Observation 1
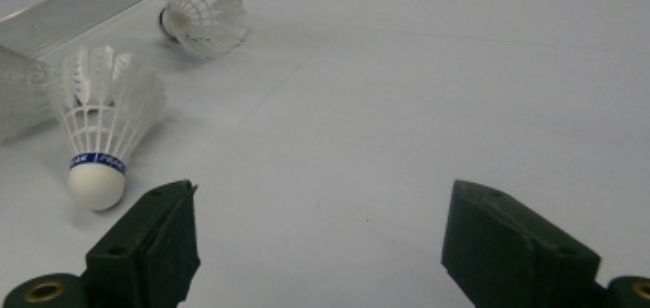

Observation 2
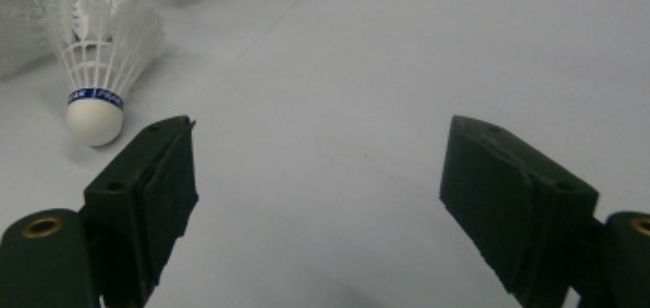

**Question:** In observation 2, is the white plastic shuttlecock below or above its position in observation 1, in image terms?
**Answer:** above

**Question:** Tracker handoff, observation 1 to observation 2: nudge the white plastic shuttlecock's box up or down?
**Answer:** up

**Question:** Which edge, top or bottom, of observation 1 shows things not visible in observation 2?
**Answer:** top

